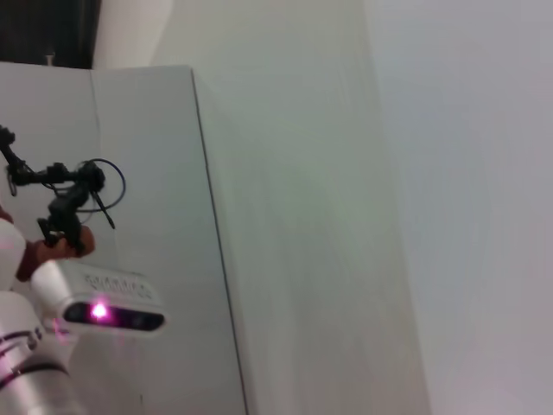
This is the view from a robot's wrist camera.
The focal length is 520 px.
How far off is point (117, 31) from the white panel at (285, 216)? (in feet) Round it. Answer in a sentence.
In the real scene, the white panel at (285, 216) and point (117, 31) are separated by 7 feet, point to point.
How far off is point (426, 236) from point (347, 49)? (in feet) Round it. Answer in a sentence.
In the real scene, point (347, 49) and point (426, 236) are separated by 2 feet, point to point.
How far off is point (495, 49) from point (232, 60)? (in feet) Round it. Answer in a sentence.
In the real scene, point (232, 60) and point (495, 49) are separated by 4 feet, point to point.
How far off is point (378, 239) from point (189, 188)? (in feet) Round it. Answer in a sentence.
In the real scene, point (189, 188) and point (378, 239) are separated by 3 feet, point to point.
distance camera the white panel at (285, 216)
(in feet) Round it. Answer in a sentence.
The white panel at (285, 216) lies at roughly 5 feet from the camera.
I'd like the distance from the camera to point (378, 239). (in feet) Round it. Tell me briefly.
The distance between the lens and point (378, 239) is 4 feet.
